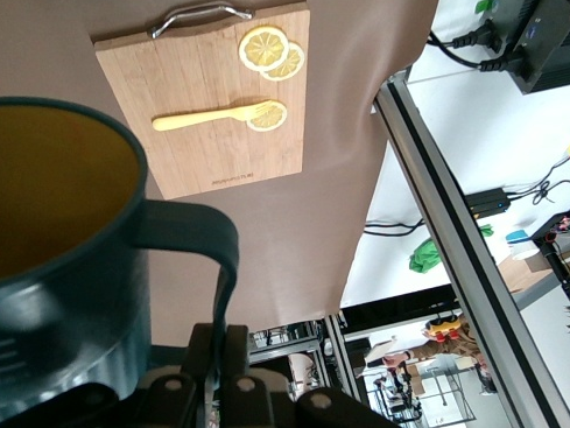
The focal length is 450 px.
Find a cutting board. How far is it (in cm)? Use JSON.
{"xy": [189, 70], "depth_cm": 53.1}
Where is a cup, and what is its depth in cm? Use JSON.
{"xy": [15, 224], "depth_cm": 16.2}
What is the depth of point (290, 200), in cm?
87.4
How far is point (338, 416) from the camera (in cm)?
10.3
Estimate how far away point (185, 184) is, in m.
0.74
